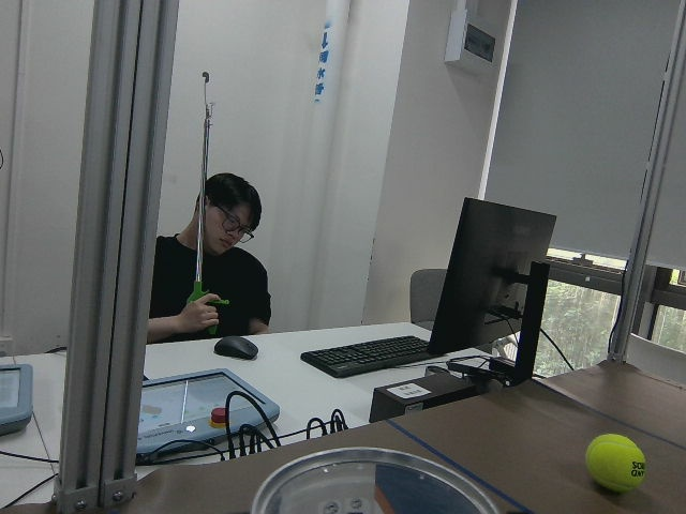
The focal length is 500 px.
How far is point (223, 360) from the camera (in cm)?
116.2
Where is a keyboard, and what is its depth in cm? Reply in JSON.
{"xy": [382, 353], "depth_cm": 131.2}
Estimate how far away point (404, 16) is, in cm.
223.8
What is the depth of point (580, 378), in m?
1.06
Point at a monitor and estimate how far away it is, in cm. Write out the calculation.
Location: (491, 295)
Edge pixels: (482, 348), (509, 206)
Apparent size = sqrt((509 - 482)^2 + (348 - 206)^2) = 145 px
Real size: about 32.4 cm
Depth = focal length * real size / apparent size = 500 * 32.4 / 145 = 111.7 cm
